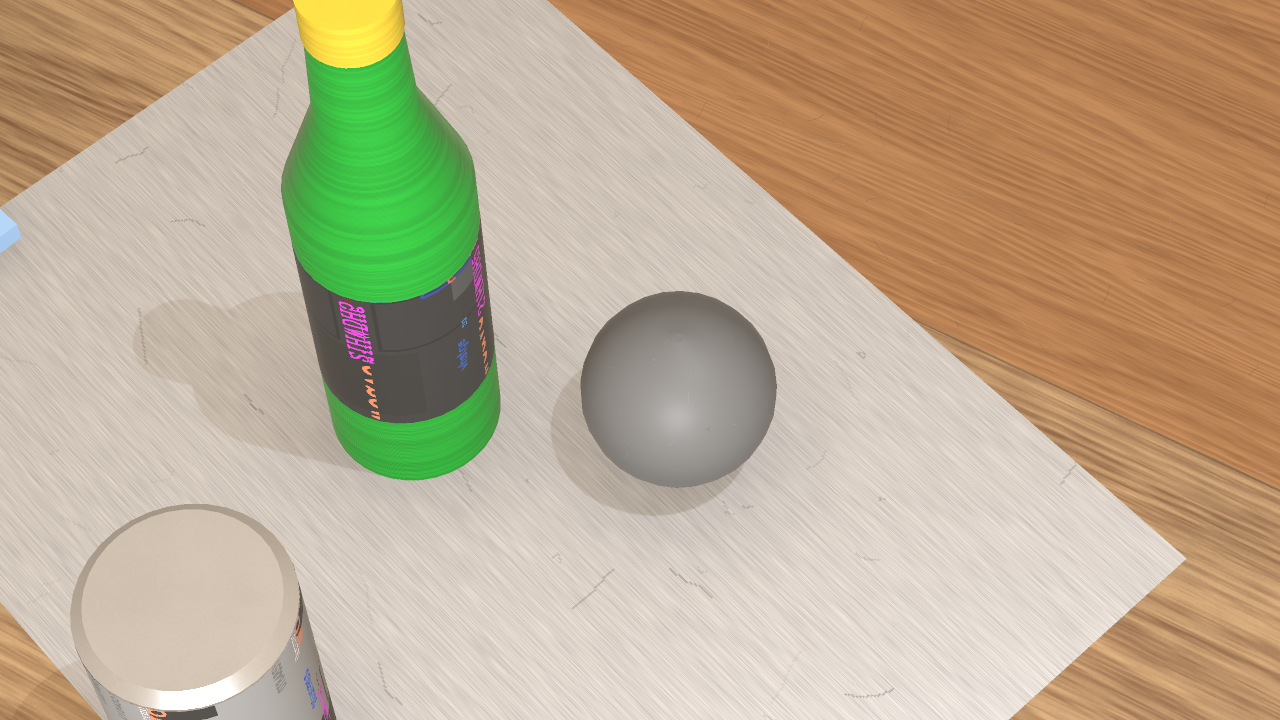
Operator: Distance of the ball seen at (678,389) from the lens? A rough figure will do.
Robot: 86 cm
Operator: in the picture how much farther away pixel (367,475) is than the bottle seen at (389,250)
A rough figure will do.
Robot: 12 cm
Operator: Which has more distance from the camera: pixel (394,75) or pixel (283,146)?
Robot: pixel (283,146)
Operator: I want to know how far pixel (511,478) is from the camera. A rough figure will do.
Robot: 91 cm
Operator: Estimate the distance from the camera to pixel (6,48). A rough figure will do.
Robot: 101 cm
Operator: Let me know the depth of pixel (441,380). A rough figure will do.
Robot: 86 cm
